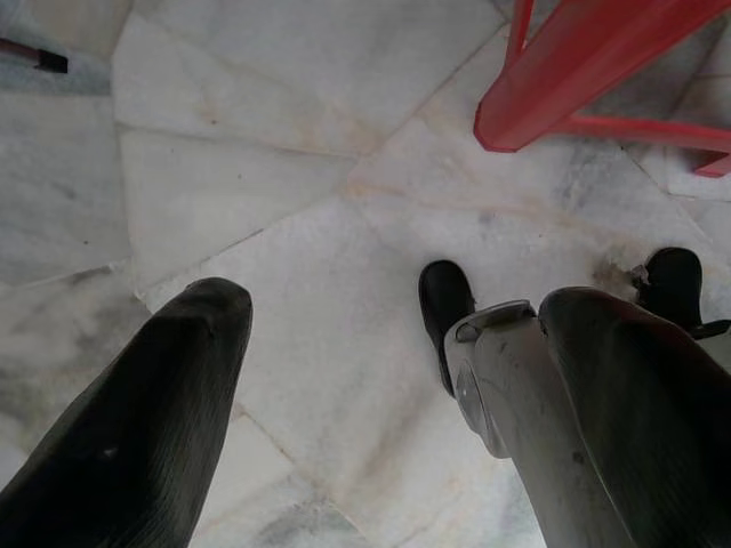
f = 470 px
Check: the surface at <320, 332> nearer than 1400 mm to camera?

Yes

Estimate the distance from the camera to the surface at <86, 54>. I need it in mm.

The surface at <86, 54> sits 640 mm from the camera.

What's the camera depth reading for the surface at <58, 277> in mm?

From where the picture was taken, the surface at <58, 277> is about 670 mm away.

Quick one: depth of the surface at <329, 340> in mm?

The estimated depth of the surface at <329, 340> from the camera is 654 mm.

